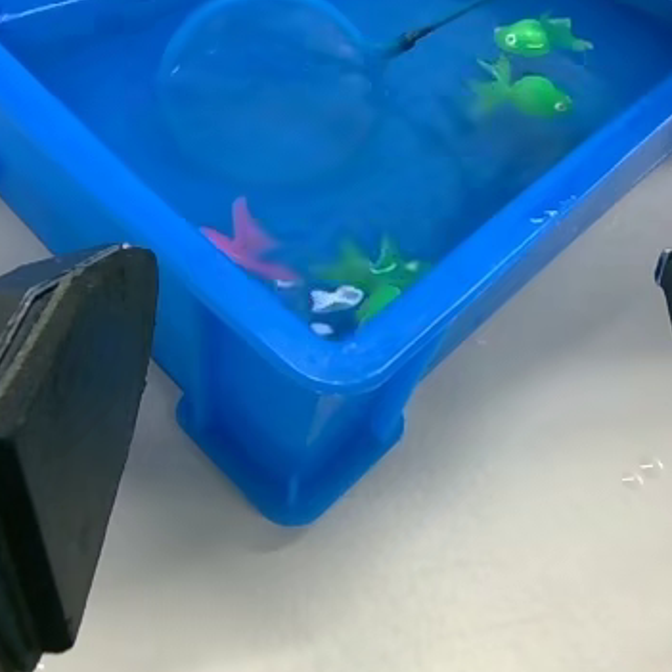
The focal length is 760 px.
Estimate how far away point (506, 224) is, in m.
0.158
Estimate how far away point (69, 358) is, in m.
0.068
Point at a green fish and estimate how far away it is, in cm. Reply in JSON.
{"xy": [533, 94], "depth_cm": 26.9}
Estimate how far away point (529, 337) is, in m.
0.229
